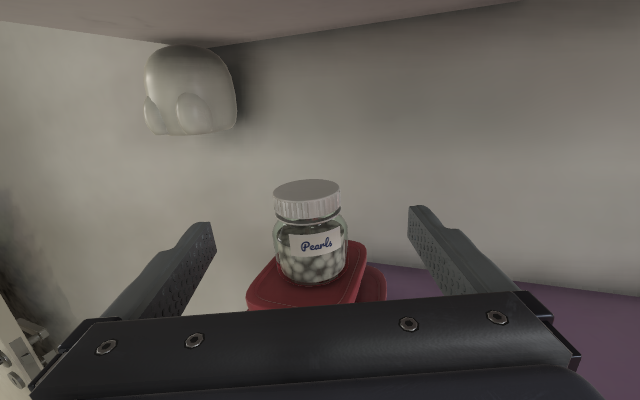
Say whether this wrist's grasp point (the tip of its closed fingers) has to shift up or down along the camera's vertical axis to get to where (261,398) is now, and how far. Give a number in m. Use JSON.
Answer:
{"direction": "down", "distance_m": 0.020}

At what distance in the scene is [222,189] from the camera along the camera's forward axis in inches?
16.26

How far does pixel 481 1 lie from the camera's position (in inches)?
8.87

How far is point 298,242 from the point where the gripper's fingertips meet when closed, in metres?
0.044

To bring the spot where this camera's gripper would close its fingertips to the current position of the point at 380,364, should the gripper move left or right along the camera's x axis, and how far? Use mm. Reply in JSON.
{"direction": "right", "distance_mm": 18}

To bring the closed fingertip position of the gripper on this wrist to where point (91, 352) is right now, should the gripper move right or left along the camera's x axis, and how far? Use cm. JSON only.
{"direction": "left", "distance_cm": 4.8}

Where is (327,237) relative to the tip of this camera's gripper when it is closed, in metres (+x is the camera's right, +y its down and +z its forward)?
(0.011, 0.010, 0.043)

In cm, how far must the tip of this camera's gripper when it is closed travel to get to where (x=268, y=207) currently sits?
24.4

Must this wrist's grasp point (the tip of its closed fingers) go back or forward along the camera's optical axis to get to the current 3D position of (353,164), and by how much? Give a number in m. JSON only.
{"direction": "forward", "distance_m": 0.170}

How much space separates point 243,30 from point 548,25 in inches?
10.24

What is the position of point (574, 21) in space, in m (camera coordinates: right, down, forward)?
(0.204, -0.143, 0.228)

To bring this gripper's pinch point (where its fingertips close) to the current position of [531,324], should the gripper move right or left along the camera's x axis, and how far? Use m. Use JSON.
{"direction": "right", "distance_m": 0.053}

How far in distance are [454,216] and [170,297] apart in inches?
11.53

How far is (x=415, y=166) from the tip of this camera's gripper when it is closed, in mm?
192

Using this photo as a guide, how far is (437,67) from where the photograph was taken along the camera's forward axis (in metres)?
0.271

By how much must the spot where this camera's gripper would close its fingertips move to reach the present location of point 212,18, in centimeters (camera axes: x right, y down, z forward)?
(-7.6, -15.3, 5.1)

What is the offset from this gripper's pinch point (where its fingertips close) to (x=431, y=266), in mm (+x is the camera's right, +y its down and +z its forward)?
(56, 14, -33)

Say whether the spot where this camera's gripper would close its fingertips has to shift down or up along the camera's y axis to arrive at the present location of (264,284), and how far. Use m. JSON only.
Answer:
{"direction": "down", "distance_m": 0.052}

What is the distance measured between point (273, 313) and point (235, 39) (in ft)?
1.020

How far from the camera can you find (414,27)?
0.265 m
